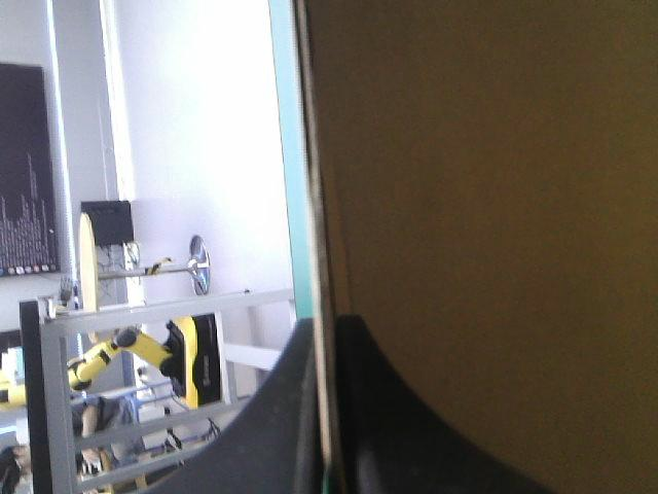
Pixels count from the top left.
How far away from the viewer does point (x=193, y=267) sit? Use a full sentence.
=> From the viewpoint of this photo, point (x=193, y=267) is 352.1 centimetres away.
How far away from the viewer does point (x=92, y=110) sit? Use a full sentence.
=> From the viewpoint of this photo, point (x=92, y=110) is 447.5 centimetres away.
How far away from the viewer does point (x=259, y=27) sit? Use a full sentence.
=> From the viewpoint of this photo, point (x=259, y=27) is 268.1 centimetres away.
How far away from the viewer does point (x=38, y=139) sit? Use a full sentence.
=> From the viewpoint of this photo, point (x=38, y=139) is 424.8 centimetres away.
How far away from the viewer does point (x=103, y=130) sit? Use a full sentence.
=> From the viewpoint of this photo, point (x=103, y=130) is 451.0 centimetres away.
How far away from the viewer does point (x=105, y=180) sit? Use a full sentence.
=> From the viewpoint of this photo, point (x=105, y=180) is 449.5 centimetres away.
